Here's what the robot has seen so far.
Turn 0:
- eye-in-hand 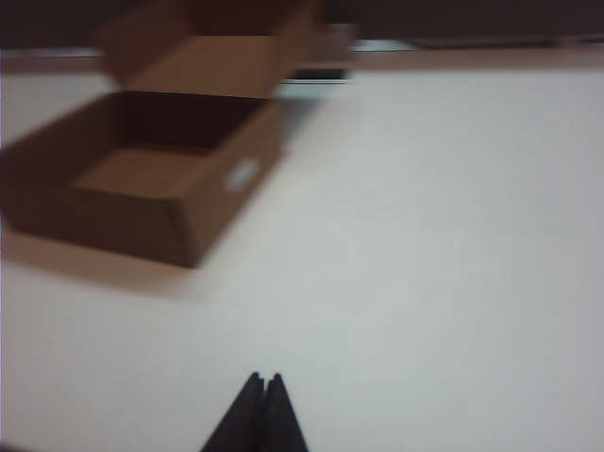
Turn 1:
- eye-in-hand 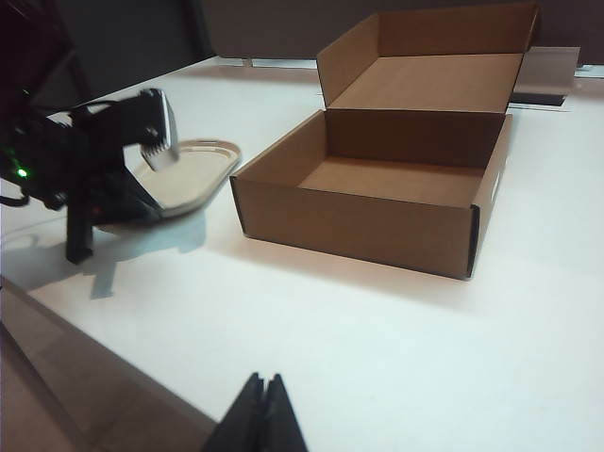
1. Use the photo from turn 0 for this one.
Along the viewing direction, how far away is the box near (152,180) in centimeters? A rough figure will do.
about 43 cm
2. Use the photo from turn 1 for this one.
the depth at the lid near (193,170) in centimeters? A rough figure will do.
about 54 cm
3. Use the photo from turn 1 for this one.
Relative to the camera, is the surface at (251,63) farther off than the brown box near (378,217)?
yes
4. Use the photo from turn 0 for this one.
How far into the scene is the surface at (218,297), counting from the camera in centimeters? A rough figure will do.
about 30 cm
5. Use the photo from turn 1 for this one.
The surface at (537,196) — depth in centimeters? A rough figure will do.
about 40 cm
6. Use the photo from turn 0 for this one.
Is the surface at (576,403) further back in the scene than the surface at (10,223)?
no
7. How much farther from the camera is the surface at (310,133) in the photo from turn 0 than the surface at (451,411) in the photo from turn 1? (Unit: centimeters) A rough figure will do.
26 cm
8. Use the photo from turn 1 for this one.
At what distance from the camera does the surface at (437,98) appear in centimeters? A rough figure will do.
about 48 cm
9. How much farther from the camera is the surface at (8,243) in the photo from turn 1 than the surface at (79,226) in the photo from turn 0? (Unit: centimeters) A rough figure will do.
12 cm
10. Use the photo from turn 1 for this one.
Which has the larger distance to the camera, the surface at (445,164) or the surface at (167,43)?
the surface at (167,43)
